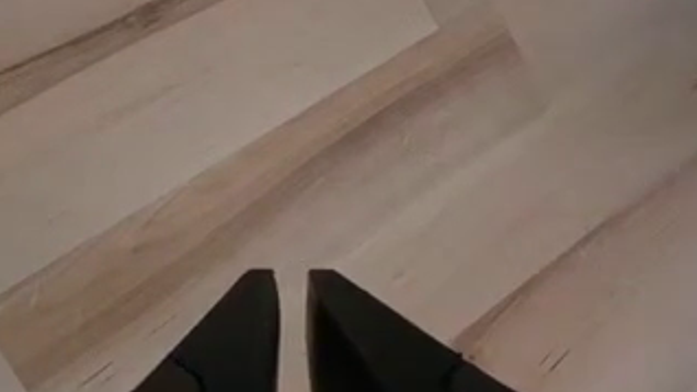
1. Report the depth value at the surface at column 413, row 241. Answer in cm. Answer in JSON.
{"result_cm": 25.1}
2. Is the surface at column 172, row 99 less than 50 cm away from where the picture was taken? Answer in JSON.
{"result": true}
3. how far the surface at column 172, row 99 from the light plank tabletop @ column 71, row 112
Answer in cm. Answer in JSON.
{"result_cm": 3.1}
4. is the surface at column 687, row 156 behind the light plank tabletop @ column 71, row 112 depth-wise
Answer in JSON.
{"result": true}
